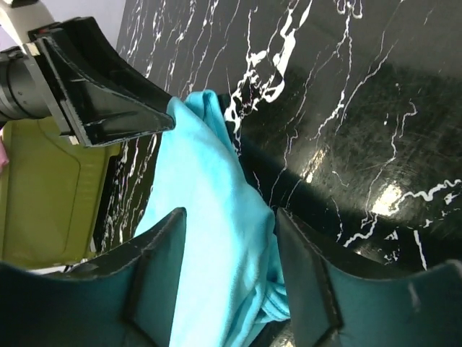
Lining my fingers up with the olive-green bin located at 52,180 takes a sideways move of 300 mm left.
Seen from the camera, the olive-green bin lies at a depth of 466 mm.
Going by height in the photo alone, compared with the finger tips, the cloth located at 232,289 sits lower.
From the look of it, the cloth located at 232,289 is 168 mm from the camera.
